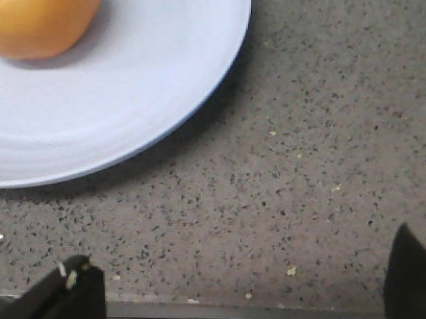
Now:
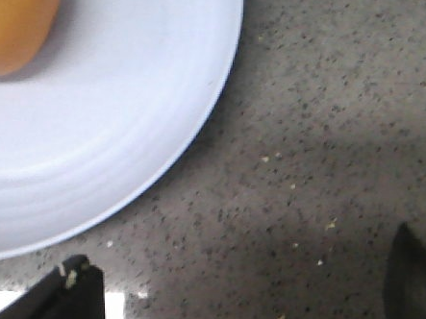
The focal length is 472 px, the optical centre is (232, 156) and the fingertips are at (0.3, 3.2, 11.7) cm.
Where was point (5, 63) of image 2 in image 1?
[52, 38]
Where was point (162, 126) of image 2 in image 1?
[181, 98]
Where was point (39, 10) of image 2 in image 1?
out of view
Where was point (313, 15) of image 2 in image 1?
[310, 28]
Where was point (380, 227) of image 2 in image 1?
[383, 191]
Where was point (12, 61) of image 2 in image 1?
[57, 37]
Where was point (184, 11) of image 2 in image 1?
[201, 19]
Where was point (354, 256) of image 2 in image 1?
[360, 215]
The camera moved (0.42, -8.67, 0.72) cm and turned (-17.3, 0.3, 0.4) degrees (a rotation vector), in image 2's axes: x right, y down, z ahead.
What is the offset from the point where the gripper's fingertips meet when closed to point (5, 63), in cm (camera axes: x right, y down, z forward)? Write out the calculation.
Match in image 1: (52, 38)
Lens distortion: small
Without the rotation = (52, 38) rotated by (17.3, -0.3, -0.4) degrees = (23, -130)
Shift in y = -130 - 63 = -193 px
Pixels from centre = -130 - 156 = -286 px
Depth = (focal length · move down - pixels from centre · move ahead) / shift = (472 · (-8.67) - (-286) · 0.72) / (-193) = (-4092.24 - (-205.92)) / (-193) = -3886.32 / (-193) = 20.1 cm
Right of the camera = (x - centre x) · depth / focal length = (5 - 232) · 20.1 / 472 = -9.7 cm
Down from the camera = (y - centre y) · depth / focal length = (63 - 156) · 20.1 / 472 = -4.0 cm
From the fingertips = (right, down, depth) - fingertips = (-9.7, -4.0, 20.1) - (0.3, 3.2, 11.7) = (-10.0, -7.2, 8.4) cm
Is that point where the fingertips would close? no
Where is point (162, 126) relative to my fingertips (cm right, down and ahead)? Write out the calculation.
Match in image 1: (181, 98)
Lens distortion: small
Without the rotation = (181, 98) rotated by (17.3, -0.3, -0.4) degrees = (173, -57)
Shift in y = -57 - 126 = -183 px
Pixels from centre = -57 - 156 = -213 px
Depth = (focal length · move down - pixels from centre · move ahead) / shift = (472 · (-8.67) - (-213) · 0.72) / (-183) = (-4092.24 - (-153.36)) / (-183) = -3938.88 / (-183) = 21.5 cm
Right of the camera = (x - centre x) · depth / focal length = (162 - 232) · 21.5 / 472 = -3.2 cm
Down from the camera = (y - centre y) · depth / focal length = (126 - 156) · 21.5 / 472 = -1.4 cm
From the fingertips = (right, down, depth) - fingertips = (-3.2, -1.4, 21.5) - (0.3, 3.2, 11.7) = (-3.5, -4.6, 9.8) cm
Is that point where the fingertips would close? no
